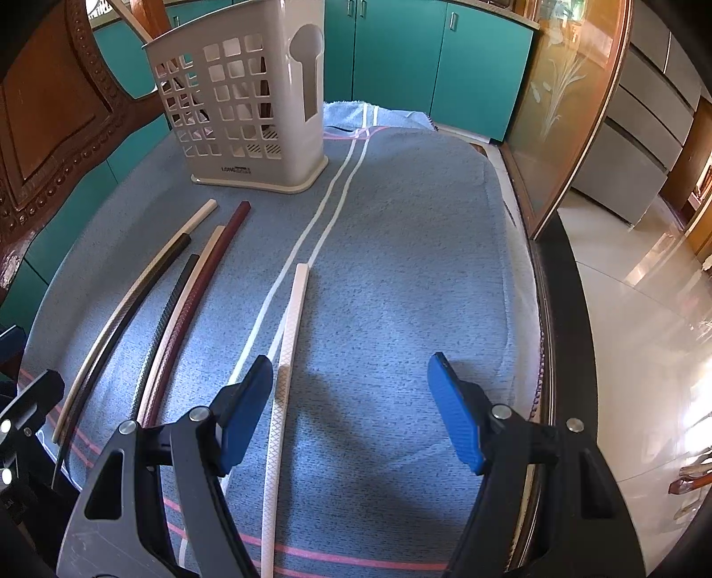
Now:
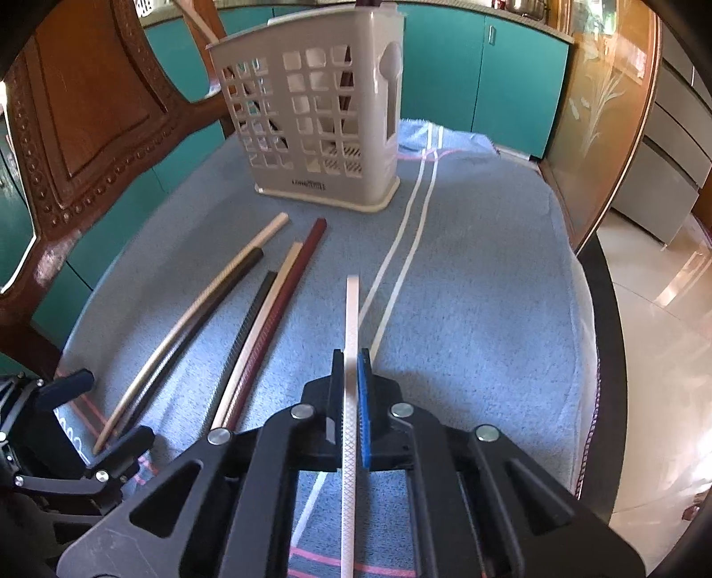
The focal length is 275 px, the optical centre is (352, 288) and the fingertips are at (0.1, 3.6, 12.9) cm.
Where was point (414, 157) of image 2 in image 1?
[346, 137]
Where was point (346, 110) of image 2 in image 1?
[263, 95]
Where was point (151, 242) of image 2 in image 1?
[96, 238]
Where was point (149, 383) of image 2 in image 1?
[91, 370]
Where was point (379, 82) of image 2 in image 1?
[292, 65]
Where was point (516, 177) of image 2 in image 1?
[447, 149]
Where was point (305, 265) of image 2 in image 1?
[226, 247]
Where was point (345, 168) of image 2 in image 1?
[265, 151]
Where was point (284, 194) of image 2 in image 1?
[216, 181]
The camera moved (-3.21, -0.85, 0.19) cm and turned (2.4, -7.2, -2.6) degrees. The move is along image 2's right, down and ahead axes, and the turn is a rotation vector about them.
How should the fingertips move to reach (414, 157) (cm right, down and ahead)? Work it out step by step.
In image 1: (346, 137)
Lens distortion: too large to triangulate
Estimated depth ≈ 26.0 cm
Right of the camera ≈ 6.5 cm
Down from the camera ≈ -13.8 cm
Offset = (right, down, depth) − fingertips = (6.5, -13.8, 26.0) − (0.1, 3.6, 12.9) = (6.4, -17.4, 13.1) cm
Is that point where the fingertips would close? no
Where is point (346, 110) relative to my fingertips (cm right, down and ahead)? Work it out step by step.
In image 1: (263, 95)
Lens distortion: too large to triangulate
Estimated depth ≈ 15.2 cm
Right of the camera ≈ -0.4 cm
Down from the camera ≈ -11.6 cm
Offset = (right, down, depth) − fingertips = (-0.4, -11.6, 15.2) − (0.1, 3.6, 12.9) = (-0.5, -15.2, 2.3) cm
Is that point where the fingertips would close? no
